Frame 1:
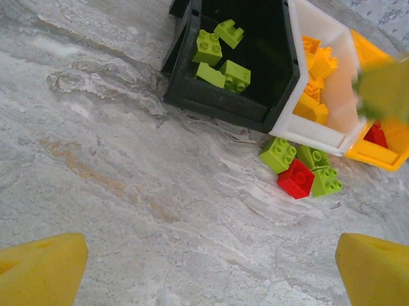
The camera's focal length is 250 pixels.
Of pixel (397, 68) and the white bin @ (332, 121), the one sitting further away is the white bin @ (332, 121).
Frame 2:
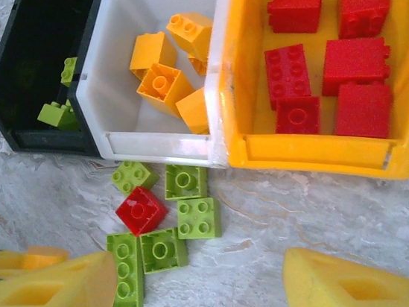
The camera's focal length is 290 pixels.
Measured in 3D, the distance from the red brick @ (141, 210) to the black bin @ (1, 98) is 186 mm.
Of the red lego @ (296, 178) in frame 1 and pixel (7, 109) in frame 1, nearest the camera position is pixel (7, 109) in frame 1.
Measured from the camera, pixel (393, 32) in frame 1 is 686 mm away.
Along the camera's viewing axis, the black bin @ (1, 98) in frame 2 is 285 mm out.
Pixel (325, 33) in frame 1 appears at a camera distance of 350 mm.
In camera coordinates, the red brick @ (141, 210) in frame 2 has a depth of 252 mm.
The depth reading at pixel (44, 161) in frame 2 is 331 mm.
